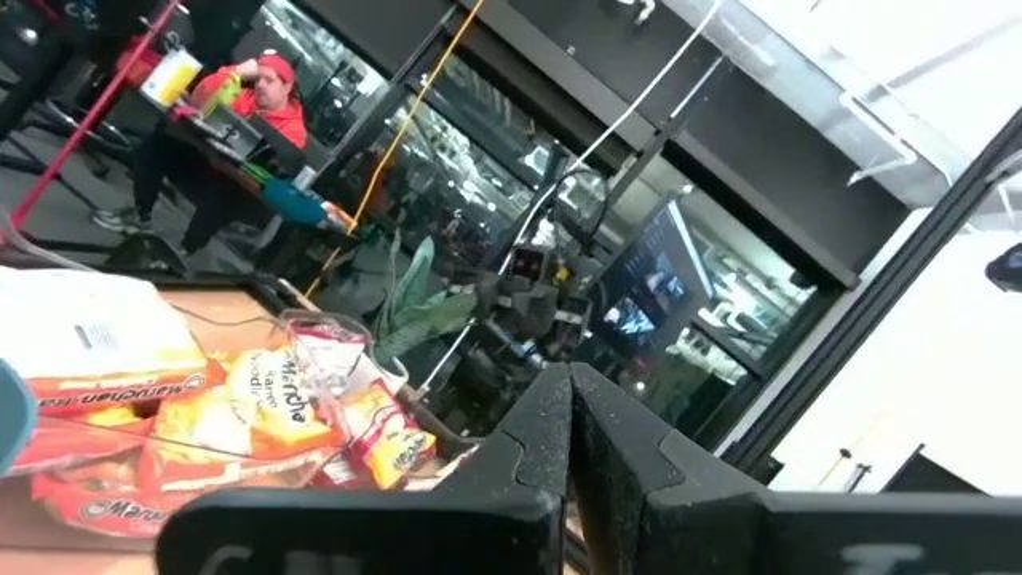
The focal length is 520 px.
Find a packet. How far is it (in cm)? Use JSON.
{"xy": [392, 444], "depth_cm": 50.2}
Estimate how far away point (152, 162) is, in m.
2.91
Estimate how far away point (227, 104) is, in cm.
238.1
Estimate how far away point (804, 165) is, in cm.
387.3
